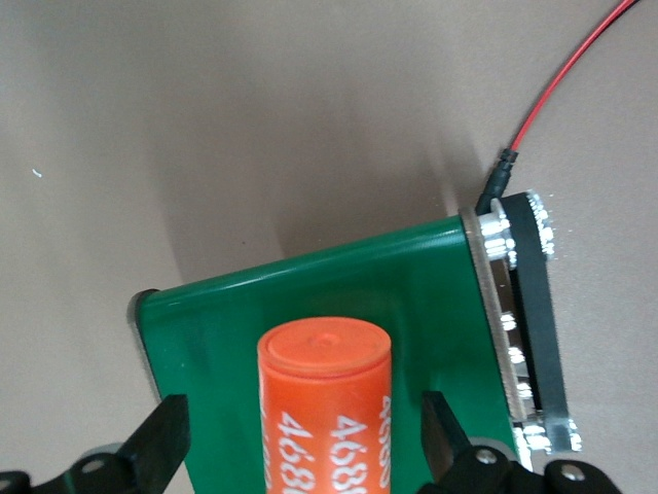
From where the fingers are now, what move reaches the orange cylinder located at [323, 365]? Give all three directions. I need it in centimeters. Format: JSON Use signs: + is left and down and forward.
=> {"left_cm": -0.7, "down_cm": -2.9, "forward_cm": -3.4}
